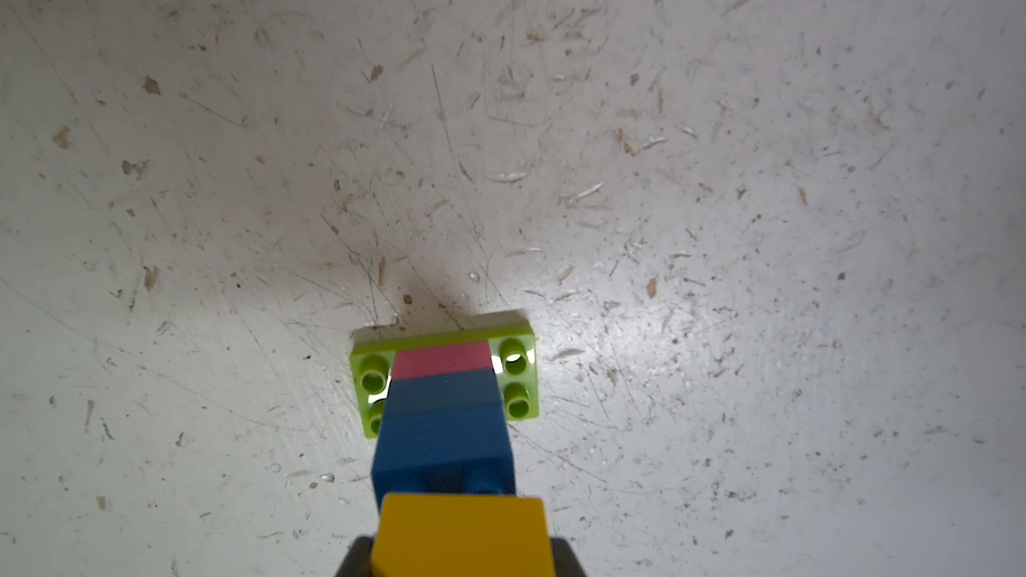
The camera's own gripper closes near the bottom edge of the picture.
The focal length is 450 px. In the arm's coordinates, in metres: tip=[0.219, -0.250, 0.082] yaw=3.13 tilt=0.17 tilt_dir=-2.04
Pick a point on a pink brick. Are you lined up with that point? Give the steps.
Pink brick: pixel (441, 360)
Where the gripper would land: (446, 390)
Offset right in the image ≈ -0.002 m
Offset up in the image ≈ 0.020 m
Image right, in the arm's axes = (cos(yaw), sin(yaw)) = (cos(3.13), sin(3.13)) = (-1.000, 0.012)
Image up, in the arm's axes = (-sin(yaw), cos(yaw)) = (-0.012, -1.000)
Move = offset right · image right + offset up · image up = -0.002 · (-1.000, 0.012) + 0.020 · (-0.012, -1.000) = (0.002, -0.020) m
Goal = tip + move = (0.219, -0.250) + (0.002, -0.020) = (0.221, -0.270) m
Distance to move = √(0.002² + (-0.020)²) = 0.02010 m
Lined up (within 0.02 m)? 0.02010 ≥ 0.02, so no
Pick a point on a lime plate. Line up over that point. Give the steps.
Lime plate: pixel (517, 353)
Where the gripper would land: (446, 390)
Offset right in the image ≈ 0.024 m
Offset up in the image ≈ 0.017 m
Image right, in the arm's axes = (cos(yaw), sin(yaw)) = (cos(3.13), sin(3.13)) = (-1.000, 0.012)
Image up, in the arm's axes = (-sin(yaw), cos(yaw)) = (-0.012, -1.000)
Move = offset right · image right + offset up · image up = 0.024 · (-1.000, 0.012) + 0.017 · (-0.012, -1.000) = (-0.024, -0.017) m
Goal = tip + move = (0.219, -0.250) + (-0.024, -0.017) = (0.195, -0.267) m
Distance to move = √((-0.024)² + (-0.017)²) = 0.029 m
Lined up before the move (within 0.02 m)? 0.029 ≥ 0.02, so no
